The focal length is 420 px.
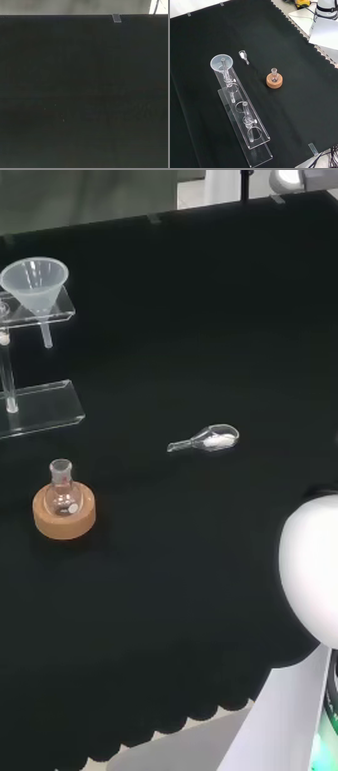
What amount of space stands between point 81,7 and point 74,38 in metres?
0.470

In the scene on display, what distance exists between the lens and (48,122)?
74.2 cm

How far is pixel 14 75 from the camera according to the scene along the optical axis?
2.792 feet

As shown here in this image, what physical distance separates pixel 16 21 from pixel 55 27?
10.0cm

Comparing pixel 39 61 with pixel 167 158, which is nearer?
pixel 167 158

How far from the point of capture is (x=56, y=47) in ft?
3.109

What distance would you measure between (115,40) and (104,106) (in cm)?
24.8

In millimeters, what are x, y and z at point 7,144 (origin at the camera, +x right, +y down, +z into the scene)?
(-126, 101, 687)

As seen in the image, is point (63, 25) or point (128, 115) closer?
point (128, 115)

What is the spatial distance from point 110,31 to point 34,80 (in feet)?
0.878

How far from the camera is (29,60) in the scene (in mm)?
897

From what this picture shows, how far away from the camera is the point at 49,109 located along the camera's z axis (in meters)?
0.770

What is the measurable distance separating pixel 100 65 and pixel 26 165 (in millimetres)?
325

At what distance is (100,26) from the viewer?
103.6 centimetres

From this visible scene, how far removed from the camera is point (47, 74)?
0.861m

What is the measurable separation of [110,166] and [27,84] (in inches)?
10.03

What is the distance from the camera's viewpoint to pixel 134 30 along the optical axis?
1.031 meters

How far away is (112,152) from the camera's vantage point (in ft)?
2.275

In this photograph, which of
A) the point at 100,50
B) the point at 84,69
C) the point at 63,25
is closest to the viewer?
the point at 84,69

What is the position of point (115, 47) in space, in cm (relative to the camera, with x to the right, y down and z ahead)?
(6.9, -8.2, 96.4)

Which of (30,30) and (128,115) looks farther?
(30,30)

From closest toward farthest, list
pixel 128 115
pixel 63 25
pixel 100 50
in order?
pixel 128 115, pixel 100 50, pixel 63 25

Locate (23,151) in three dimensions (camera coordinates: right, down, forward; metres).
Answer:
(-0.099, 0.110, 0.678)
